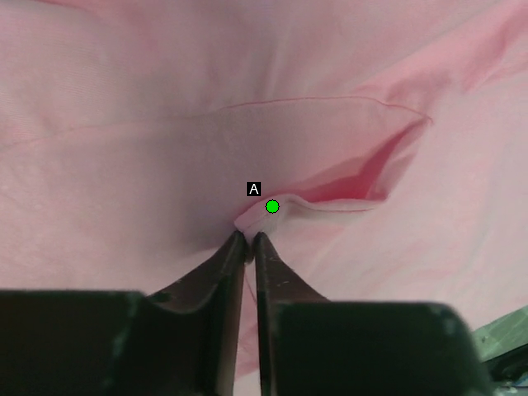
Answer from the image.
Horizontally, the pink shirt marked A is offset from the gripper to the right.
